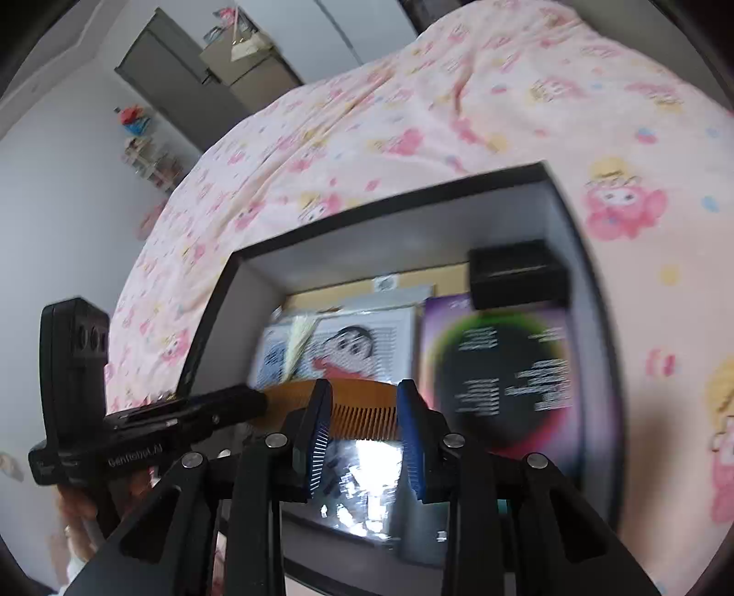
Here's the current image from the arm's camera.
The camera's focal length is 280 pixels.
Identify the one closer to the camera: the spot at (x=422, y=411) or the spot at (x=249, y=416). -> the spot at (x=422, y=411)
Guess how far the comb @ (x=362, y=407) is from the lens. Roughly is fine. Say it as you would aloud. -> fifteen centimetres
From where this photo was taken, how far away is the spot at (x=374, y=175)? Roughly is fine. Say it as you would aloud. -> thirty-six centimetres
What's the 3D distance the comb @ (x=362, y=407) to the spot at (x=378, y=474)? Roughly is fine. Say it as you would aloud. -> five centimetres
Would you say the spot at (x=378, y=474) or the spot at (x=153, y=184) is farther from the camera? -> the spot at (x=153, y=184)
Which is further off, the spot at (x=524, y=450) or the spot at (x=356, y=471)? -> the spot at (x=356, y=471)
